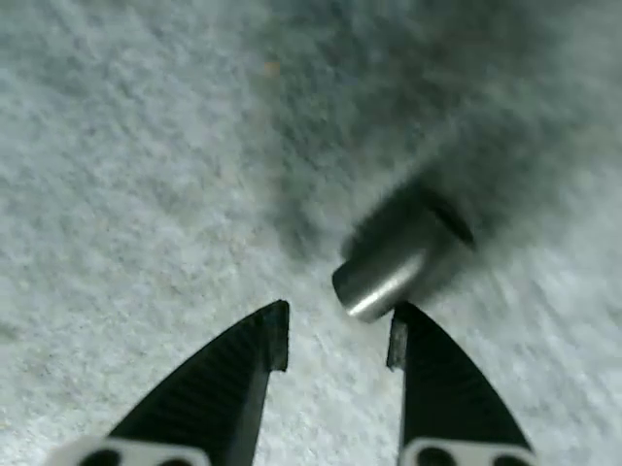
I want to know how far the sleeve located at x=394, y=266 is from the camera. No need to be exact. 0.11 metres
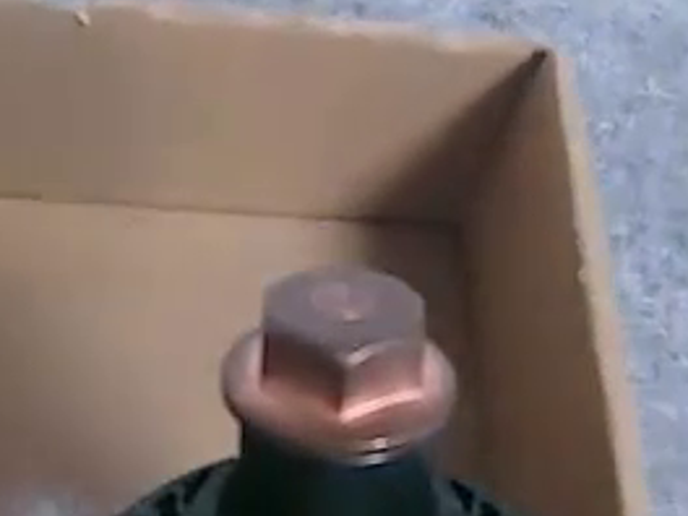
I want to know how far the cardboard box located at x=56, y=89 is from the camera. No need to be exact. 0.19 metres
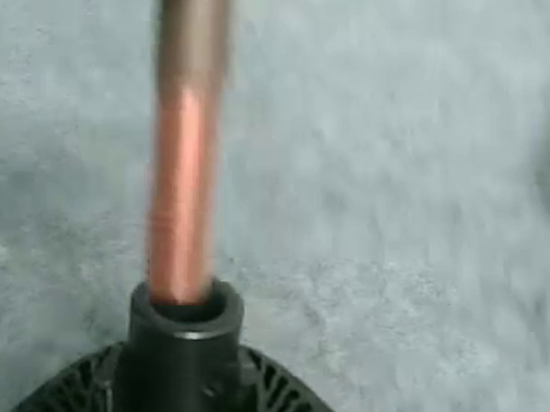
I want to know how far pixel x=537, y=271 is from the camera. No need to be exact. 0.23 metres
